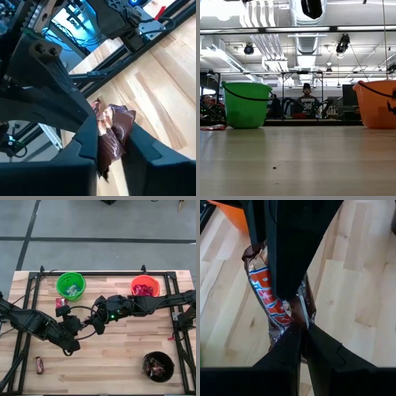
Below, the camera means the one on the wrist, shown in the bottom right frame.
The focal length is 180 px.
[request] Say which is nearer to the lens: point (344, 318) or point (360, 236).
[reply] Point (344, 318), I think.
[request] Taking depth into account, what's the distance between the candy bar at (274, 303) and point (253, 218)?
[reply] I'd say 2.0in.
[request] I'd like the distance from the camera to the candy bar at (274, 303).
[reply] That's 3.8in.
